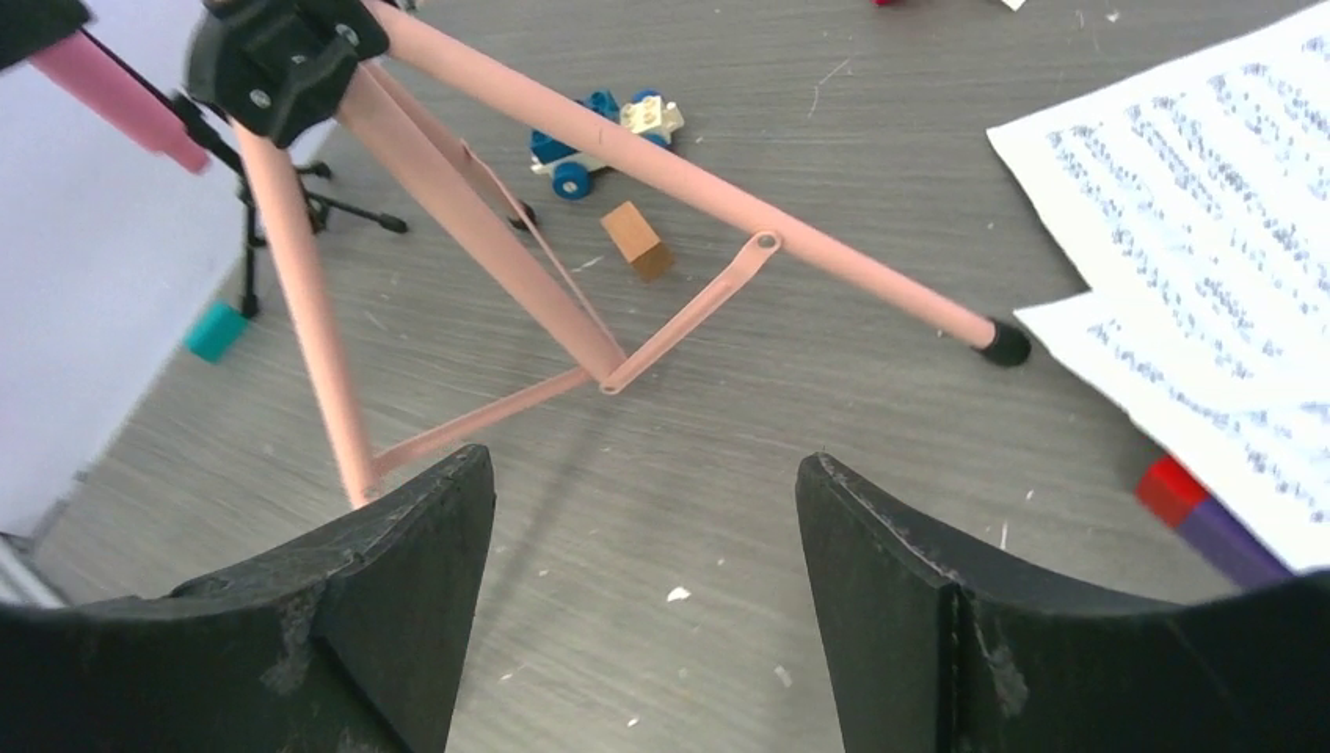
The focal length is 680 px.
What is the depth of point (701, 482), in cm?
36.5
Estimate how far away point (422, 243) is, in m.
0.57
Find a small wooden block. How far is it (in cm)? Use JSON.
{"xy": [643, 250], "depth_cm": 42.8}
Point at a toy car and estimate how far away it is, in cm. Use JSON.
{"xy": [648, 116], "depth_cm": 48.0}
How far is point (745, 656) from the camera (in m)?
0.32
